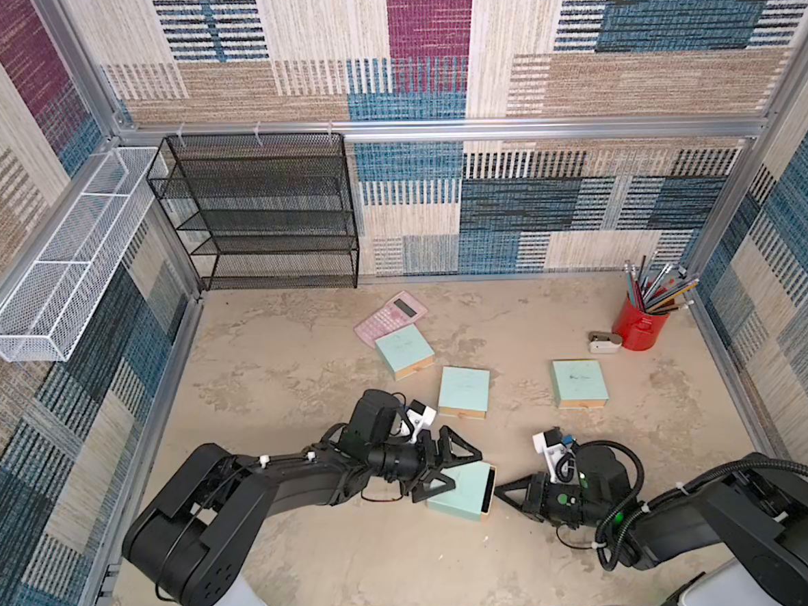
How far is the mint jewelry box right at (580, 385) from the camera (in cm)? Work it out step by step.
True span ≈ 11.1 cm
Endpoints: (551, 385), (609, 385)
Span in the image = 609 - 551 = 58 px
Focal length ≈ 520 px
Distance from the camera = focal length × true span / span in the image = 520 × 11.1 / 58 = 99.5 cm
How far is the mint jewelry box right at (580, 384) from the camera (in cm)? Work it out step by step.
True span ≈ 10.3 cm
Endpoints: (580, 359), (580, 410)
Span in the image = 410 - 359 = 51 px
Distance from the camera = focal length × true span / span in the image = 520 × 10.3 / 51 = 105.0 cm
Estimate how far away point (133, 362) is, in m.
1.014
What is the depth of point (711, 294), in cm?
119.8
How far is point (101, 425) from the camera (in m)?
0.909
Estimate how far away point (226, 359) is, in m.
1.098
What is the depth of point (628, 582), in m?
0.812
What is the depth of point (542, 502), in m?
0.790
